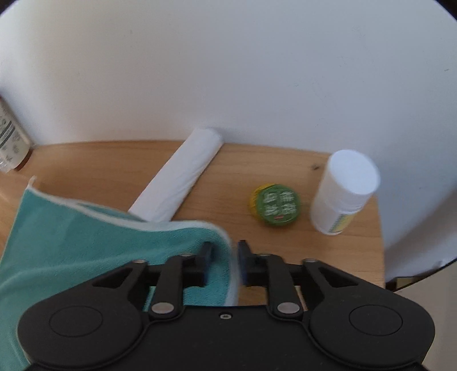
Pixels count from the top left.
At a constant speed, which of the white bottle located at <343, 191> or the white roll would the camera reach sooner if heading straight for it?
1. the white bottle 2. the white roll
1
Would the lens need a longer focus distance for the white roll than for the white bottle located at <343, 191>?
1. yes 2. no
1
Between the white bottle located at <343, 191> and the white roll, which has the larger pixel column number, counting from the image's left edge: the white bottle located at <343, 191> or the white roll?
1. the white roll 2. the white bottle
2
If I'm looking into the lens and want the white bottle located at <343, 191> moved next to the white roll, do I move it to my left or right?
1. left 2. right
2
